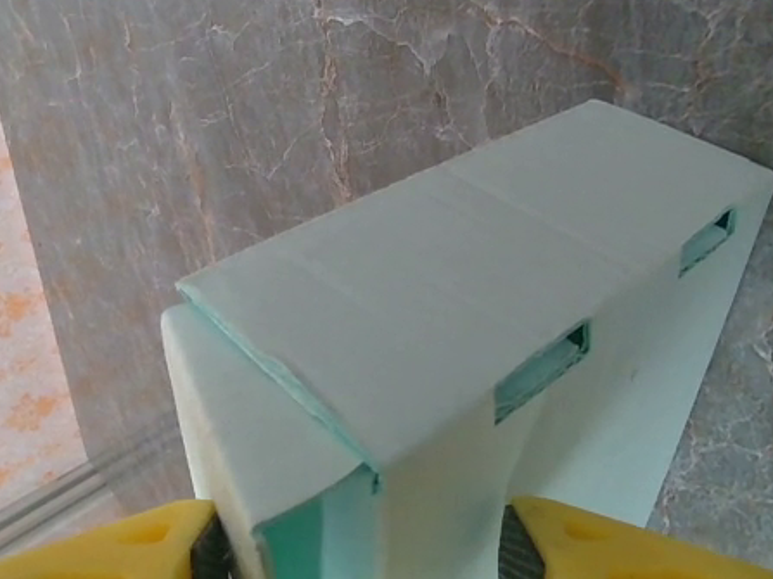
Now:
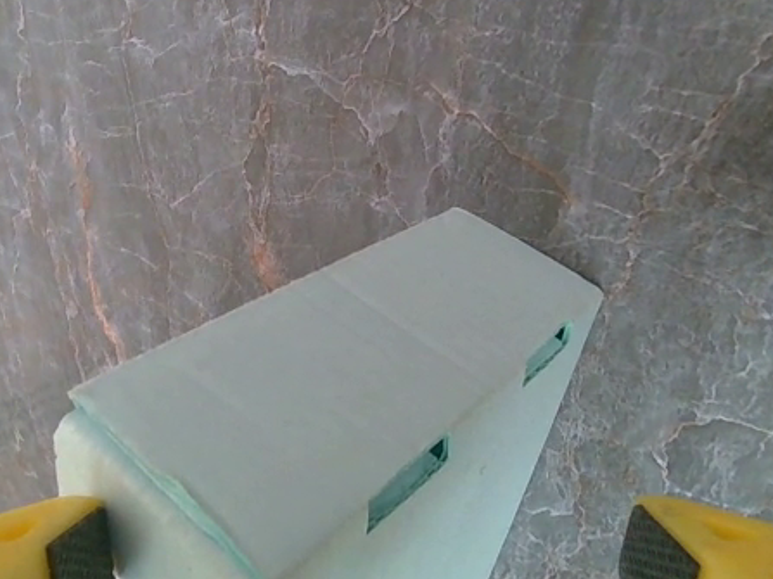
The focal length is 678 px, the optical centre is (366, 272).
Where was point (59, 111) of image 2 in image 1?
[168, 110]
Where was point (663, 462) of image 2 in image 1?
[767, 355]
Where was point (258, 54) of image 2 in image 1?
[317, 12]
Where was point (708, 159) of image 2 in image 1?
[759, 6]
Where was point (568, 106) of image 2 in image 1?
out of view
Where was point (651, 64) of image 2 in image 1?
out of view
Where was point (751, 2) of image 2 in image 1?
out of view
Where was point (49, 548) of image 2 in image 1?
on the gripper
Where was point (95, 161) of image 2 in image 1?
[202, 150]
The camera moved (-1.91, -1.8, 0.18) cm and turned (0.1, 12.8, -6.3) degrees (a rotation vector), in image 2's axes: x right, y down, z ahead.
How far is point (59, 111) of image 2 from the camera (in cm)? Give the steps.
Match in image 1: (168, 110)
Lens distortion: small
Without the rotation = (168, 110) rotated by (-0.1, -12.8, 6.3) degrees = (11, 64)
Shift in x = 11 − 59 = -48 px
Pixels from centre = 11 − 366 = -355 px
Depth = (focal length × move right − pixels from centre × move ahead) / shift = (678 × (-1.91) − (-355) × 0.18) / (-48) = (-1294.98 − (-63.9)) / (-48) = -1231.08 / (-48) = 25.6 cm
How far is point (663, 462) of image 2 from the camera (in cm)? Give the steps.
Match in image 1: (767, 355)
Lens distortion: small
Without the rotation = (767, 355) rotated by (-0.1, -12.8, 6.3) degrees = (574, 380)
Shift in x = 574 − 663 = -89 px
Pixels from centre = 574 − 366 = 208 px
Depth = (focal length × move right − pixels from centre × move ahead) / shift = (678 × (-1.91) − 208 × 0.18) / (-89) = (-1294.98 − 37.44) / (-89) = -1332.42 / (-89) = 15.0 cm
